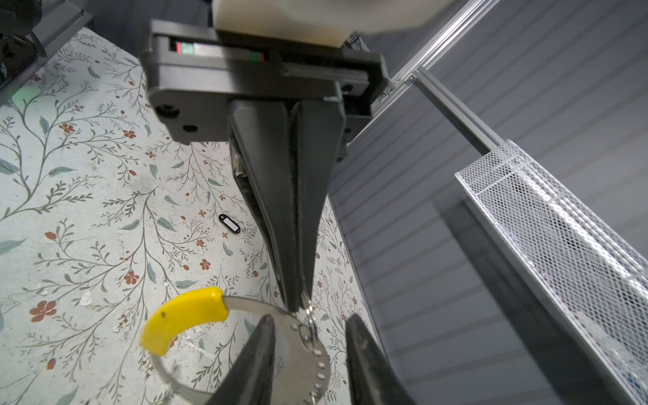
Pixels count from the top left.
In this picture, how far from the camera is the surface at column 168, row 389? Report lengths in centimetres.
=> 25.3 cm.
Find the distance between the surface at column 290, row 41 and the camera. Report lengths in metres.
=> 0.095 m.
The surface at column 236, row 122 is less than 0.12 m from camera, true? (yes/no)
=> Yes.
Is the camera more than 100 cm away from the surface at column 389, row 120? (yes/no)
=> No.
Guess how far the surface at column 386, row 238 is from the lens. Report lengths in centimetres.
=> 67.4 cm.
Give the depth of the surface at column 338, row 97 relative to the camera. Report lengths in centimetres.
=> 9.6 cm.
